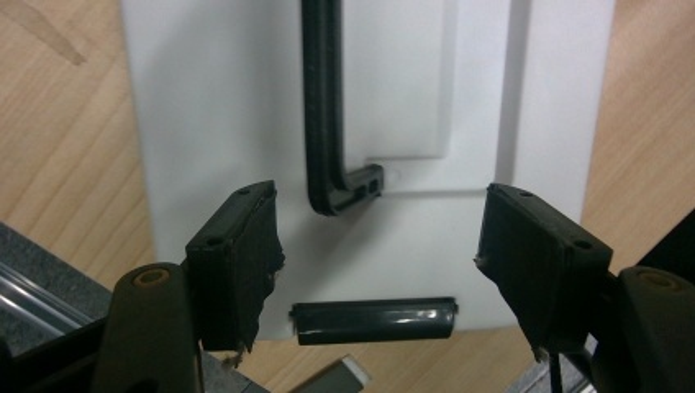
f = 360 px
Prompt: Where along the depth axis is the surface at column 581, row 282, counting from the camera (centimeters)?
Response: 7.0 cm

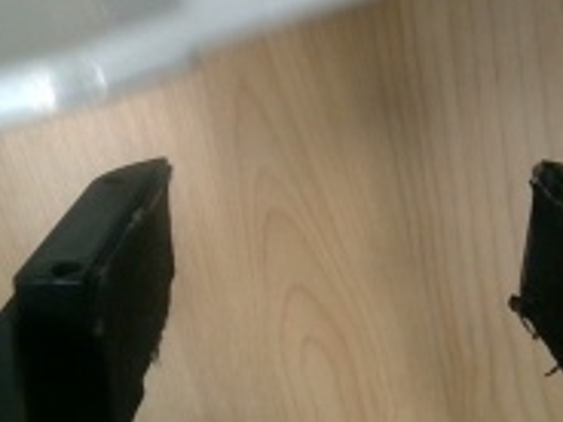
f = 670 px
Prompt: Where along the depth axis is the surface at column 267, row 56, counting from the camera (centimeters)?
Response: 22.2 cm

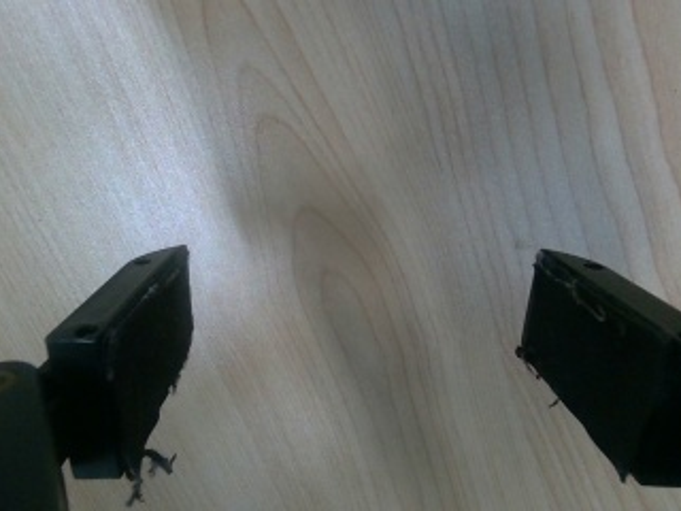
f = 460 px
Prompt: Where along the depth axis is the surface at column 124, row 118, counting from the camera (centimeters)?
Response: 13.2 cm

